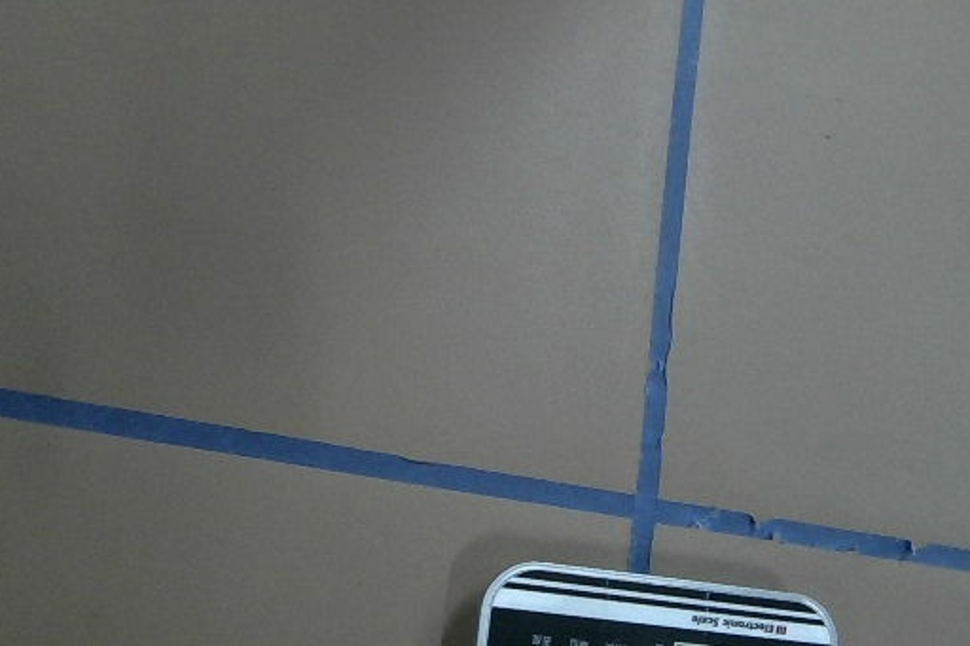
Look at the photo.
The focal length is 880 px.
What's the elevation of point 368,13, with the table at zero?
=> about 0.0 centimetres
